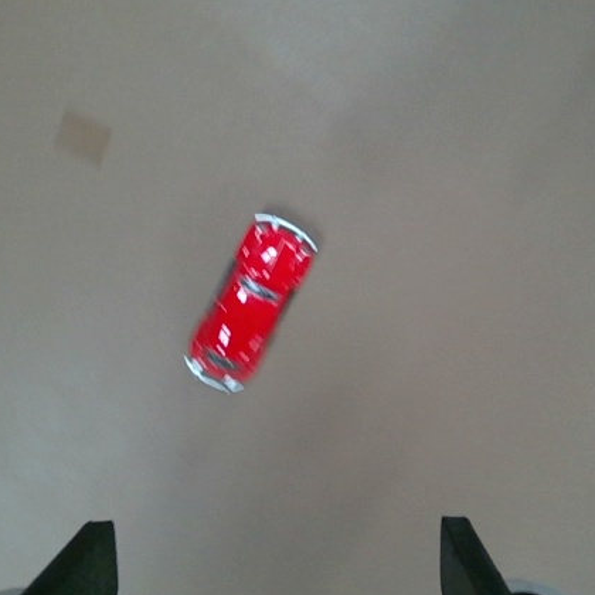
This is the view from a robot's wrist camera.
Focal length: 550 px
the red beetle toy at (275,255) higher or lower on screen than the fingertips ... higher
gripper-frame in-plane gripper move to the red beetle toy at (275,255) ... 0.02 m to the left / 0.09 m up
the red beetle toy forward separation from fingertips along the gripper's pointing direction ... 0.18 m
